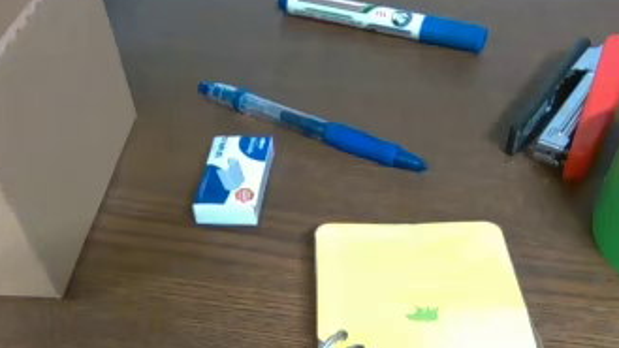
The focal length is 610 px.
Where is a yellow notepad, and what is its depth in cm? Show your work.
Location: (420, 294)
Opposite edges: (319, 313), (526, 310)
Apparent size = sqrt((526 - 319)^2 + (313 - 310)^2) = 207 px
Real size ≈ 8.0 cm
Distance = focal length * real size / apparent size = 610 * 8.0 / 207 = 23.6 cm
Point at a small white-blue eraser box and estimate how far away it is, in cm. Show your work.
Location: (232, 190)
Opposite edges: (206, 173), (265, 186)
Apparent size = sqrt((265 - 206)^2 + (186 - 173)^2) = 60 px
Real size ≈ 3.0 cm
Distance = focal length * real size / apparent size = 610 * 3.0 / 60 = 30.5 cm
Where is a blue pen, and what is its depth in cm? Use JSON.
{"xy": [339, 136], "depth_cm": 31.8}
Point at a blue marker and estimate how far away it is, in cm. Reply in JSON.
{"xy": [390, 21], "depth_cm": 38.4}
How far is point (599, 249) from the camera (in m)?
0.27
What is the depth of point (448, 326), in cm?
23.5
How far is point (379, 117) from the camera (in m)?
0.34
